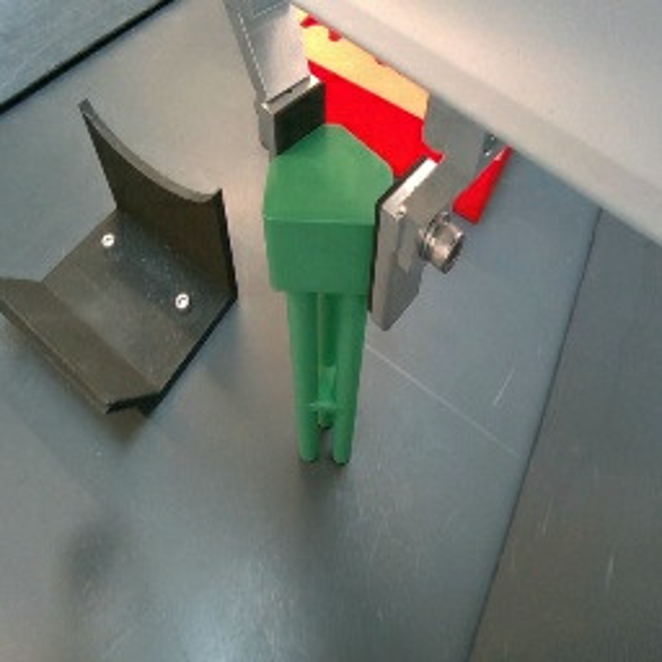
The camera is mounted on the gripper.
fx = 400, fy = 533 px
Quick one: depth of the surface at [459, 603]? Roughly 213 mm from the viewpoint.
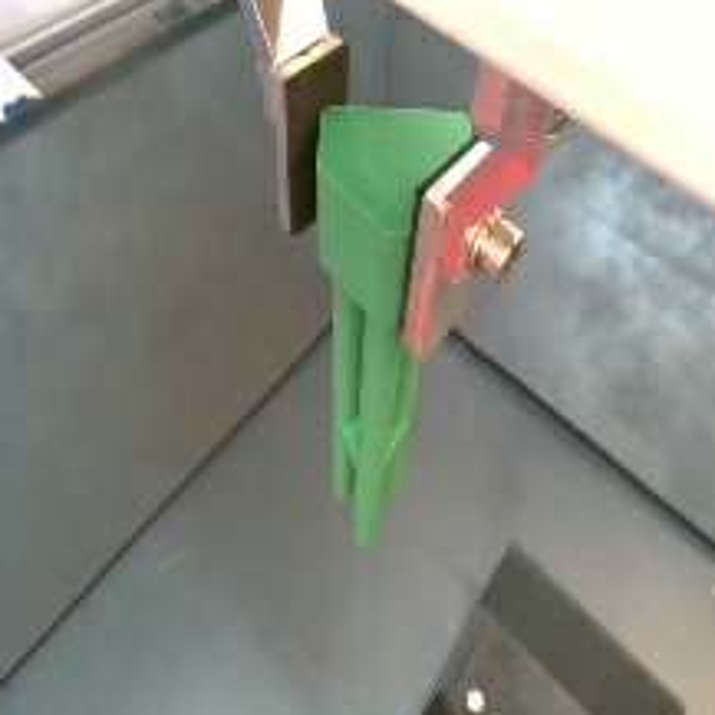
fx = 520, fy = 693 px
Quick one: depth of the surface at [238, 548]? Roughly 373 mm from the viewpoint.
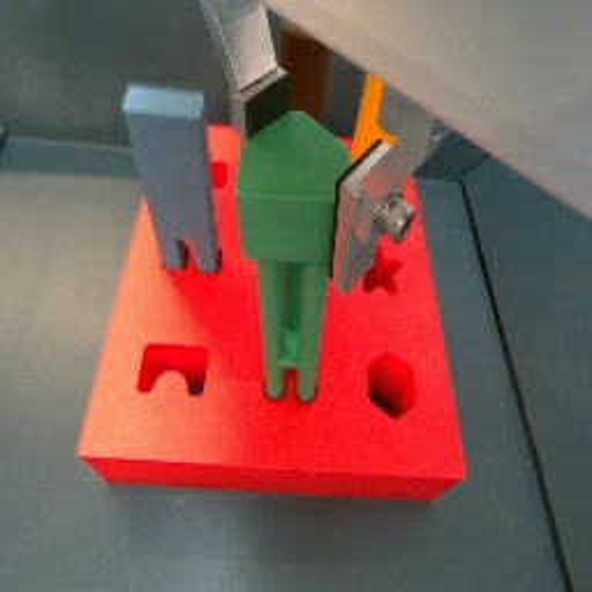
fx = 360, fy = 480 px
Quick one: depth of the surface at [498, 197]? Roughly 360 mm from the viewpoint.
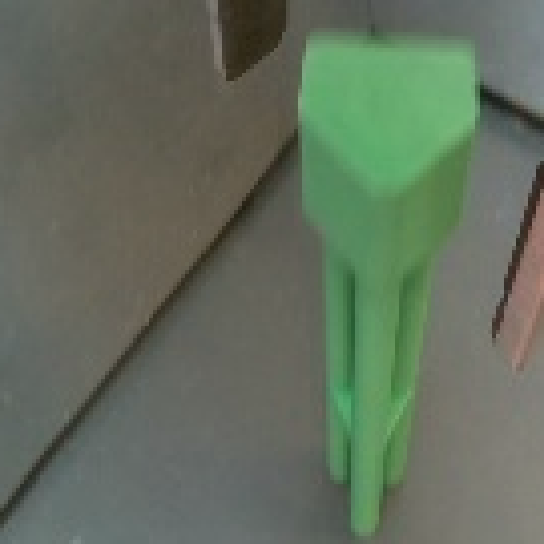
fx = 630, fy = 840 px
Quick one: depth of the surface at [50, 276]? Roughly 273 mm from the viewpoint.
